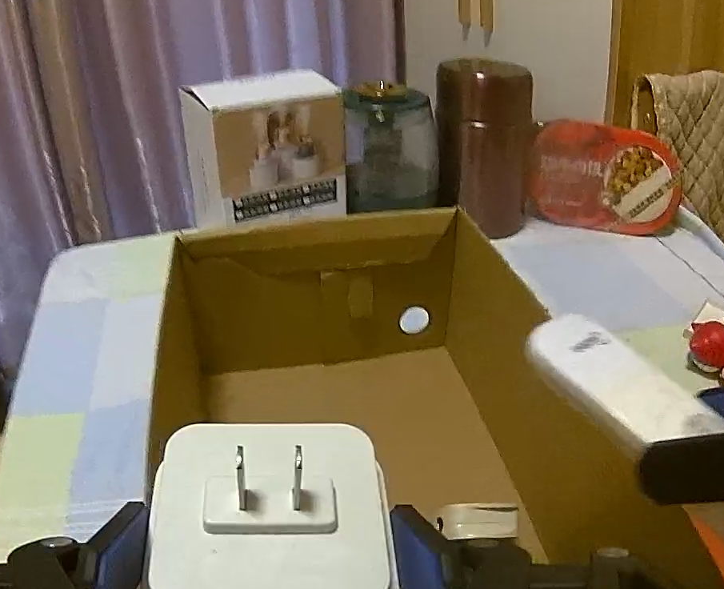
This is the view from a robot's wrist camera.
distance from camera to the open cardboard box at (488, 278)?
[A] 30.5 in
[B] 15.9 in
B
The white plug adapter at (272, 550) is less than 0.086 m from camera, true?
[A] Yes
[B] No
B
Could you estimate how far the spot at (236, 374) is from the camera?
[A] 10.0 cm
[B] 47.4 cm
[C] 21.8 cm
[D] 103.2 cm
B
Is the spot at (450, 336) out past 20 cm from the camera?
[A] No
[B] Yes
B
